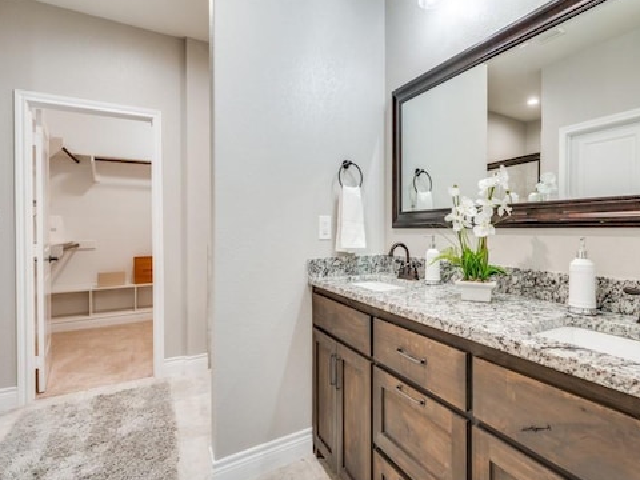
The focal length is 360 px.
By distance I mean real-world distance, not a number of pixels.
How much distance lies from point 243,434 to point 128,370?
1770 mm

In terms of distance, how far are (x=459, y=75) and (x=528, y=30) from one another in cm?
35

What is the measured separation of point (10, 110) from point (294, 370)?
2.47 meters

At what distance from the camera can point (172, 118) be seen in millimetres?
2908

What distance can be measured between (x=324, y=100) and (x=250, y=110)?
1.33ft

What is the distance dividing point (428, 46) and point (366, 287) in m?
1.23

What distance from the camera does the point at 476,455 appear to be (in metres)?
0.87

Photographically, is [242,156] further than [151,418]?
No

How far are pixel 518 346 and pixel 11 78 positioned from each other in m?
3.24

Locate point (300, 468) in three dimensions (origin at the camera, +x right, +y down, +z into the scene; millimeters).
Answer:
(-80, 1090, 1778)

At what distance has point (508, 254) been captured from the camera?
1.36m

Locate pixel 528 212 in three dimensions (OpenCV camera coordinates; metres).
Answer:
(0.78, -0.10, 1.27)

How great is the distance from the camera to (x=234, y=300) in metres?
1.70

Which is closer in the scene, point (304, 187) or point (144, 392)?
point (304, 187)

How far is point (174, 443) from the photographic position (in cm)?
203

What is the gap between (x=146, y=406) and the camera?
2.45 meters

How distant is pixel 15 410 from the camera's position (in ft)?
8.26

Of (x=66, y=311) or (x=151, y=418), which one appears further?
(x=66, y=311)

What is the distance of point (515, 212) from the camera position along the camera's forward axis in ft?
4.30

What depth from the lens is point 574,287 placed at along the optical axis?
3.38 ft

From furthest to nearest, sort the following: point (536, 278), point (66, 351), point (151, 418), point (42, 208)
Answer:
point (66, 351)
point (42, 208)
point (151, 418)
point (536, 278)

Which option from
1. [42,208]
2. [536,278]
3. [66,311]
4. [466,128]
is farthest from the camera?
[66,311]

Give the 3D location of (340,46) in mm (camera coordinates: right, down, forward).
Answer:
(120, -1051, 1905)
